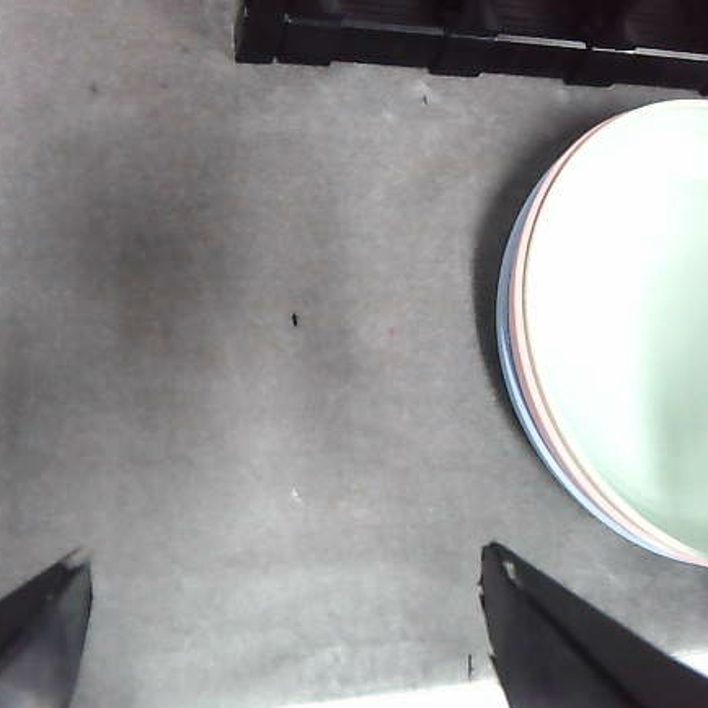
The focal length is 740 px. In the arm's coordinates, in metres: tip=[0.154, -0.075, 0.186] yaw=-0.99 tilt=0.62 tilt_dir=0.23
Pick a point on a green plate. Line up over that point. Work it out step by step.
Green plate: pixel (676, 327)
Going straight down, the gripper lands at: (188, 563)
Error right in the picture ≈ 0.219 m
Error up in the picture ≈ 0.105 m
Picture right, in the arm's axes = (cos(yaw), sin(yaw)) = (cos(-0.99), sin(-0.99)) = (0.549, -0.836)
Picture up, in the arm's axes = (-sin(yaw), cos(yaw)) = (0.836, 0.549)
Move = error right × picture right + error up × picture up = 0.219 × (0.549, -0.836) + 0.105 × (0.836, 0.549) = (0.208, -0.125) m
Target = tip + move = (0.154, -0.075) + (0.208, -0.125) = (0.362, -0.200) m
Length of the move = √(0.208² + (-0.125)²) = 0.243 m
Lined up to begin with (within 0.02 m)? 0.243 ≥ 0.02, so no
